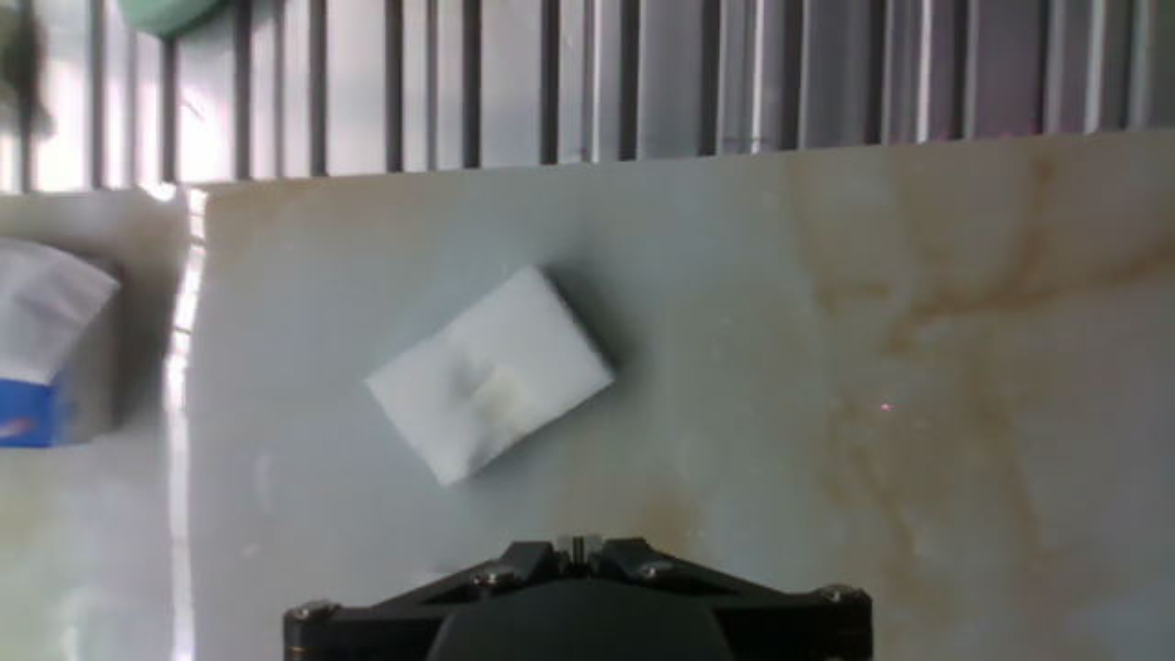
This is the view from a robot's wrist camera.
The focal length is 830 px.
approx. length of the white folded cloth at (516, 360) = 10 centimeters
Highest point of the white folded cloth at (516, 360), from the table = 3 centimeters
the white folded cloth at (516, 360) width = 6 centimeters
